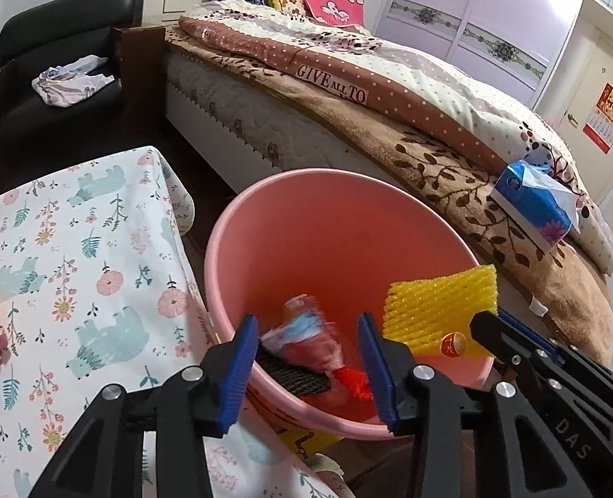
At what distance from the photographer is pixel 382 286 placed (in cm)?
30.5

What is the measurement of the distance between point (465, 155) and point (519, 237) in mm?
177

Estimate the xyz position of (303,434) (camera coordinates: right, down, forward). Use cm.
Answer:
(-0.4, 23.1, 29.9)

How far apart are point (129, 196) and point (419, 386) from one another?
0.256 meters

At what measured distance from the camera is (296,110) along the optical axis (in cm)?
51.0

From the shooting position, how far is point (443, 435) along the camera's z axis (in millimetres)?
50

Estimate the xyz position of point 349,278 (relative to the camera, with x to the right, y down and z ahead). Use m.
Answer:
(0.048, 0.034, 0.317)

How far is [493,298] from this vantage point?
137 mm

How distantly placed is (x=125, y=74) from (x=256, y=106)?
65.1cm

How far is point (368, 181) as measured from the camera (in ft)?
0.847

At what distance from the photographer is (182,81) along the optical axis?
0.821 m

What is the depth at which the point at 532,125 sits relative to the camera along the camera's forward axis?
463 millimetres

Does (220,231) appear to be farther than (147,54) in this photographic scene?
No

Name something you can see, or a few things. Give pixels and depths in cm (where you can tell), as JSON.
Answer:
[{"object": "yellow foam net", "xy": [438, 308]}, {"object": "pink bin", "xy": [325, 231], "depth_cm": 28.0}, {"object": "desk", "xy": [81, 259], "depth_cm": 16.9}, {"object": "paper wad", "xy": [307, 342]}]

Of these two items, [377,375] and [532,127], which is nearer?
[377,375]

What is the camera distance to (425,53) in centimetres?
50.2

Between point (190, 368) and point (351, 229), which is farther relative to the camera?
point (351, 229)

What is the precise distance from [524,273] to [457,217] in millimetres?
130
